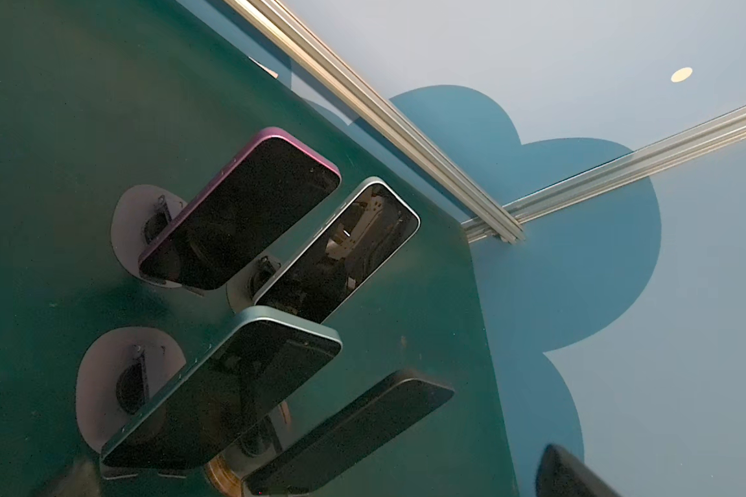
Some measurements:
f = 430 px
| left or right the phone stand located at <131, 361> | Left. |
| the phone stand located at <131, 361> camera distance | 0.314 m. |
